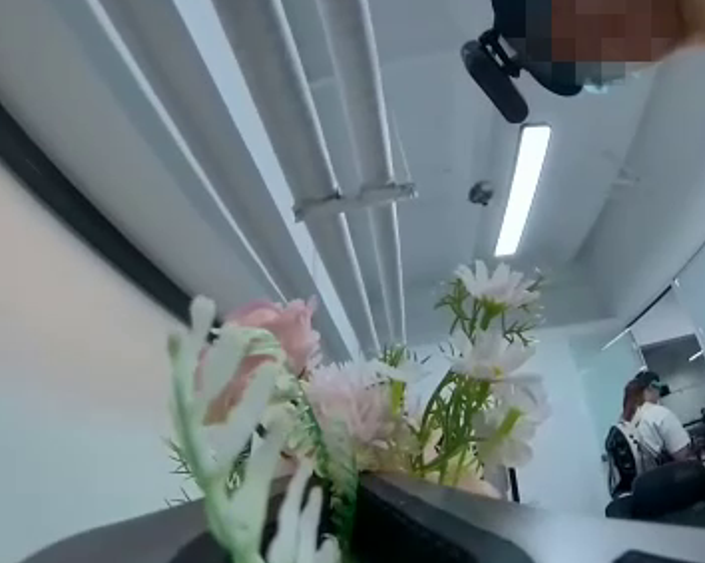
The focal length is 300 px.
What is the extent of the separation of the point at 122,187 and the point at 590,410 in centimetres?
402.2

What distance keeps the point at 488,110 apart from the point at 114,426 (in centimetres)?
288.5

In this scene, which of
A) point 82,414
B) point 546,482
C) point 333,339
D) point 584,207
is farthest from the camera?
point 584,207

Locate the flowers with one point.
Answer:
(365, 404)

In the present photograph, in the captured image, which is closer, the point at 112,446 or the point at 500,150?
the point at 112,446

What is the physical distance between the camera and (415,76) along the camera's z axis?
1941mm

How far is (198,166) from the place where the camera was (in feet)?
2.798

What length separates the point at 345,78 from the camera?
73.5cm

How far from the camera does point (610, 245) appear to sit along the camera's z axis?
9.882ft

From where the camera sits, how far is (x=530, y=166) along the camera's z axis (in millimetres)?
1907

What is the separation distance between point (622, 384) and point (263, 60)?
4154 millimetres

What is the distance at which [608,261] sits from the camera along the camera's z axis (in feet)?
10.215

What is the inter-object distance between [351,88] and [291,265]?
32.06 inches

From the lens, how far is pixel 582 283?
11.487ft

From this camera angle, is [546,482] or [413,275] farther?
[413,275]

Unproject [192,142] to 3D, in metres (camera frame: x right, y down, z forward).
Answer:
(-0.473, -0.432, 0.818)

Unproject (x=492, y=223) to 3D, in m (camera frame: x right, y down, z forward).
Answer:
(1.505, -0.650, 3.109)

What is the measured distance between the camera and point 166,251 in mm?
899
